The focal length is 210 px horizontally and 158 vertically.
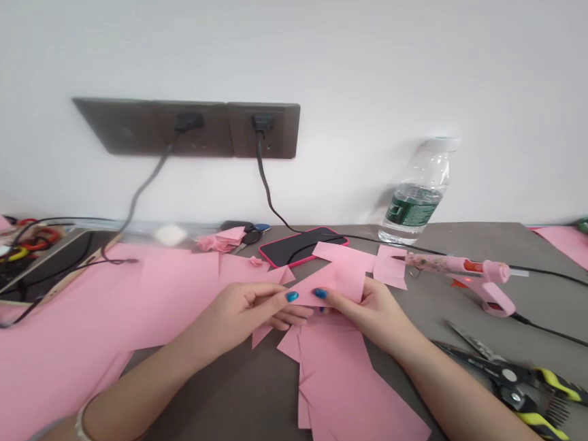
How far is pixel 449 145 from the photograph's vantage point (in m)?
0.272

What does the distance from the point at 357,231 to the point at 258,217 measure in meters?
0.197

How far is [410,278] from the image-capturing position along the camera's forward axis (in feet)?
1.058

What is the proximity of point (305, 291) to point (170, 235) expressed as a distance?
0.264 meters

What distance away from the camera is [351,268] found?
32.4 cm

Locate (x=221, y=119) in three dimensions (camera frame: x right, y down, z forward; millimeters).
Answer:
(-86, -159, 246)

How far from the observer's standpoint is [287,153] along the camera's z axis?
287 millimetres

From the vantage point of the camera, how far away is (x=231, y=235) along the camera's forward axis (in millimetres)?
359

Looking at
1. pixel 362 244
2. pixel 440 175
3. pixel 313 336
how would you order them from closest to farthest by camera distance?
1. pixel 313 336
2. pixel 440 175
3. pixel 362 244

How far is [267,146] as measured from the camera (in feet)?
0.909

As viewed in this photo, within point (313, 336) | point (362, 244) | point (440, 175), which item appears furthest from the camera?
point (362, 244)

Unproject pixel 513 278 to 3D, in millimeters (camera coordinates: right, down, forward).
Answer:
(318, 112, 331)

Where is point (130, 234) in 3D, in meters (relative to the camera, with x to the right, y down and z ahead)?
(-0.293, 0.033, 0.363)

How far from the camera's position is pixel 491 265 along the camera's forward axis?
0.804ft

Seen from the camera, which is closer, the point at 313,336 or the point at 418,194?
the point at 313,336

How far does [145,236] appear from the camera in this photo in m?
0.361

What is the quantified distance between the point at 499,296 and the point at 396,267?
0.368 feet

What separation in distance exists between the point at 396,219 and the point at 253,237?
9.56 inches

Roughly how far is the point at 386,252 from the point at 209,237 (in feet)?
0.982

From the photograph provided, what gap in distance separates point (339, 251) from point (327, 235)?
48 millimetres

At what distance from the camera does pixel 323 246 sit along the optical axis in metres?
0.358

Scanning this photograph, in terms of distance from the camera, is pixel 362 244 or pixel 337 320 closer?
pixel 337 320
